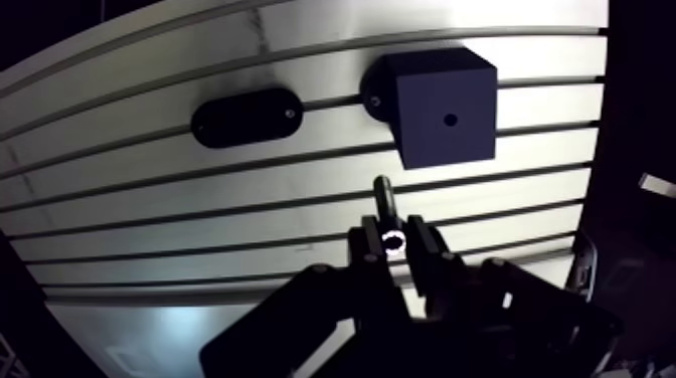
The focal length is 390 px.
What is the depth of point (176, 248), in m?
0.432
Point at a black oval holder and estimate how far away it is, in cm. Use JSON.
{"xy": [245, 116], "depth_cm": 32.6}
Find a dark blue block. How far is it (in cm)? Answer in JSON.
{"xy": [443, 101], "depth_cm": 25.7}
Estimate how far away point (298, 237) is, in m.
0.421
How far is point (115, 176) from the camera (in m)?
0.378
